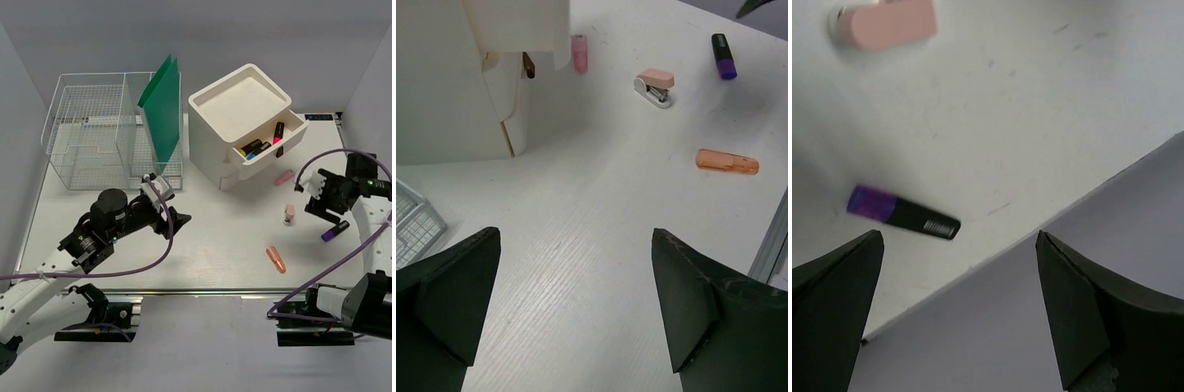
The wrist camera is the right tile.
Input: Do we move right or left to line up with the purple highlighter at <903, 212>?
Output: Left.
Input: Left or right: where is the small pink stapler at <886, 23> relative to the jaws?
Output: Left.
Input: Tool tip moves 20 cm along its heading. Still short of the small pink stapler at <886, 23> afterwards?
Output: Nope.
